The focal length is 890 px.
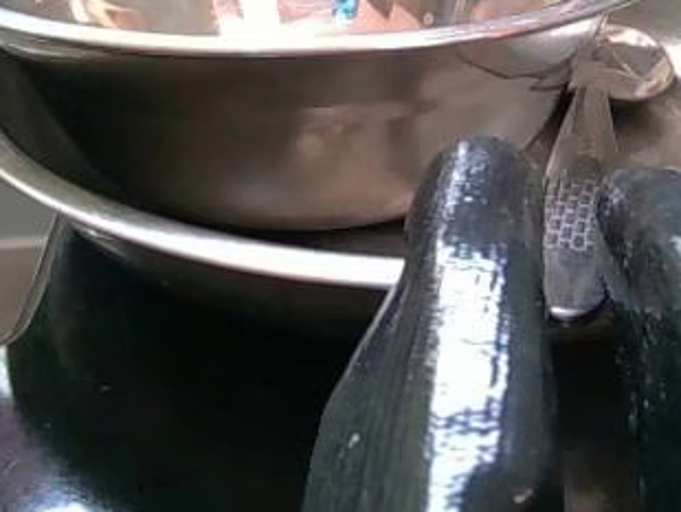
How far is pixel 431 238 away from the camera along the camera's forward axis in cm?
7.6

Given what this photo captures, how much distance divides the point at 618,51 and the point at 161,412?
5.90 inches

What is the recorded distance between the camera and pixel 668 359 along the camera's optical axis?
6.6cm

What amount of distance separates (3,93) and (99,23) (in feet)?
0.129

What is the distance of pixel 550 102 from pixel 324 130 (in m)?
0.053

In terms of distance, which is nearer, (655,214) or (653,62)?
(655,214)

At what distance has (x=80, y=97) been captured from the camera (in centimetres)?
16.4

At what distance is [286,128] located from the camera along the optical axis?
6.01 inches

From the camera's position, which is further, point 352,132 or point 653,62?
point 653,62

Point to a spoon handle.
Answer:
[572, 218]

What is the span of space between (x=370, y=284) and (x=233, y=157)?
0.171 feet

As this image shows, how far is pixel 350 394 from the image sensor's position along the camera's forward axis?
67 mm

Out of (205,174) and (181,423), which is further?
(205,174)

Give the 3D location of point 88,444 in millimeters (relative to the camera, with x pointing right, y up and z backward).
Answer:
(-35, -26, -134)

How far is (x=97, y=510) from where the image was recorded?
125 mm

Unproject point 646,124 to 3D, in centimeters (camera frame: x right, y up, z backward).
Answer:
(7.7, 3.2, -21.2)

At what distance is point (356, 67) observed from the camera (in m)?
0.139

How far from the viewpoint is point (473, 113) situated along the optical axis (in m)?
0.158
